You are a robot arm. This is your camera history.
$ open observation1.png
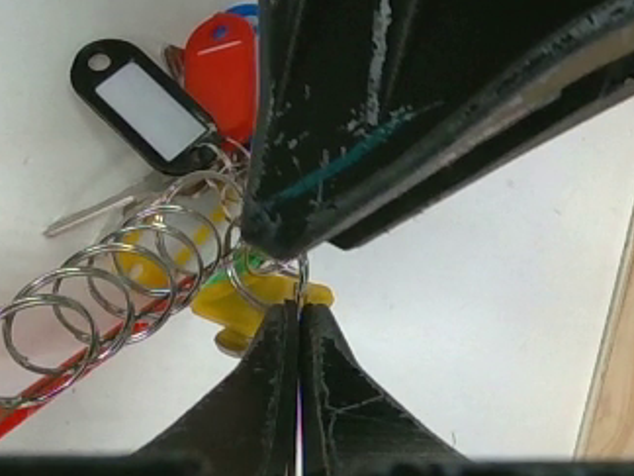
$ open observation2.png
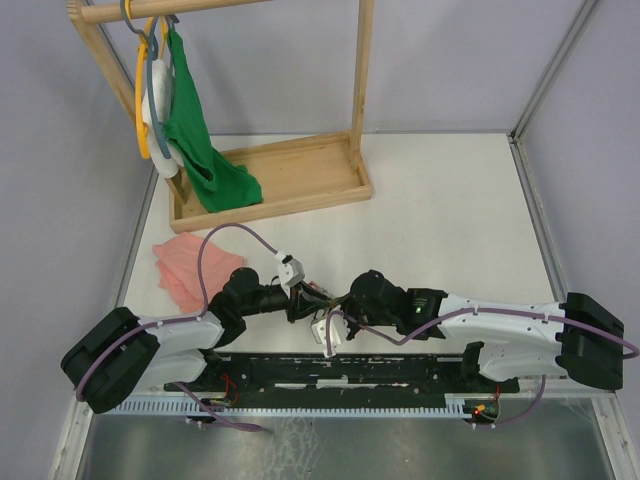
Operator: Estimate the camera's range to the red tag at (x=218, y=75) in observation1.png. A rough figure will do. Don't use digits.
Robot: twenty-two centimetres
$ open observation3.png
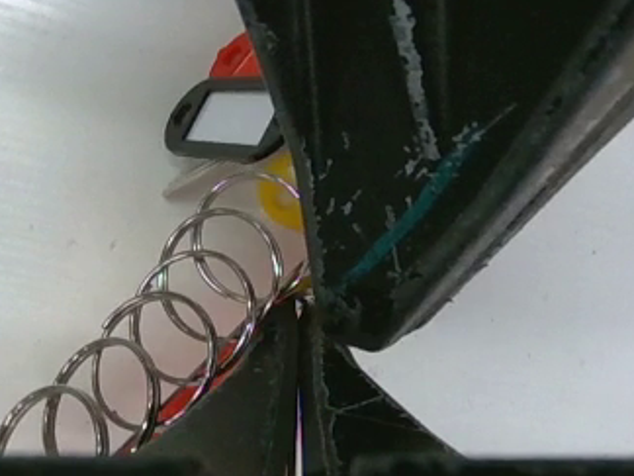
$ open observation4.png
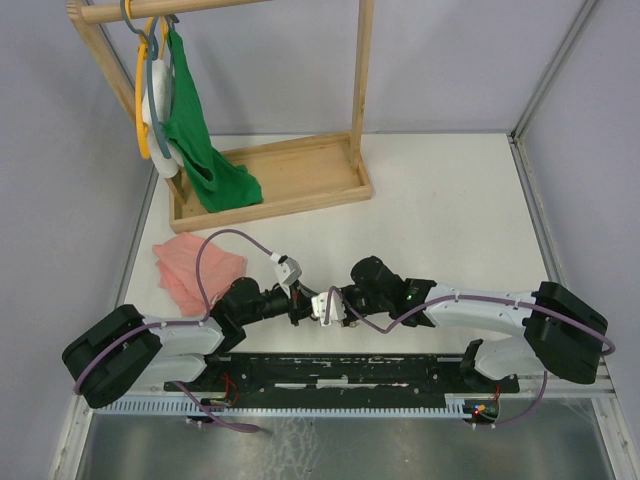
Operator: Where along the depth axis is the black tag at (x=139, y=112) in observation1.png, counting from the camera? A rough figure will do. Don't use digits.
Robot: twenty-one centimetres
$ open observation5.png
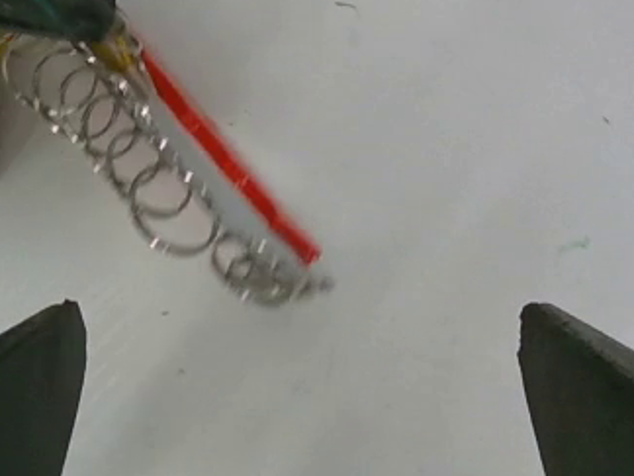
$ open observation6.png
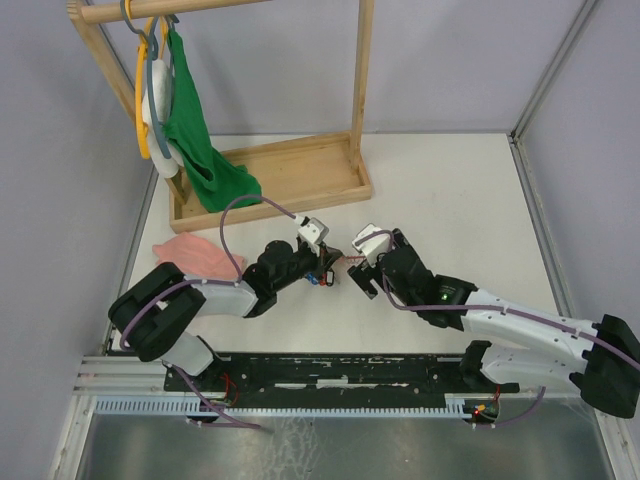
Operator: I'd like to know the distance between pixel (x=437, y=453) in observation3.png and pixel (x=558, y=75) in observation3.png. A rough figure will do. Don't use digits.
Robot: four centimetres
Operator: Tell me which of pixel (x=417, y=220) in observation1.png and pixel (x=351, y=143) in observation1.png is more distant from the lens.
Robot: pixel (x=417, y=220) in observation1.png
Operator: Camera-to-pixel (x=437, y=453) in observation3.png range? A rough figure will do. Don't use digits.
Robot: eight centimetres
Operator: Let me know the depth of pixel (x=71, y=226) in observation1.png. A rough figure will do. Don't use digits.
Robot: twenty-two centimetres
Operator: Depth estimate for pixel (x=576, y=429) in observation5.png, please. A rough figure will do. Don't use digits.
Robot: twelve centimetres
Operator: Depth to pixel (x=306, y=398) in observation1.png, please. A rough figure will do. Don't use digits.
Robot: ten centimetres
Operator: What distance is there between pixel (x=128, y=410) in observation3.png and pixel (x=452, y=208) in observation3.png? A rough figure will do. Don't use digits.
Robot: thirteen centimetres
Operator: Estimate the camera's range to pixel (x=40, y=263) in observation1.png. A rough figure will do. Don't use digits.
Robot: twenty-one centimetres
